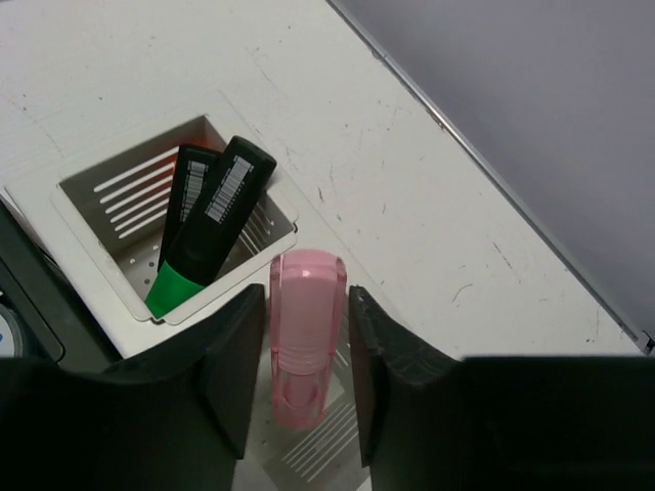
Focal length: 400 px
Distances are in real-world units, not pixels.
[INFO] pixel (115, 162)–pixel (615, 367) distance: 19.7cm.
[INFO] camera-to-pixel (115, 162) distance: 18.3cm.
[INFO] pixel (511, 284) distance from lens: 37.6cm.
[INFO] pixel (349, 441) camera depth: 19.7cm.
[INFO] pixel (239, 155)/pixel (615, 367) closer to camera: Pixel (615, 367).
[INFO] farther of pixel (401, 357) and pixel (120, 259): Pixel (120, 259).
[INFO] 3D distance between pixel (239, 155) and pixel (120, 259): 13.7cm.
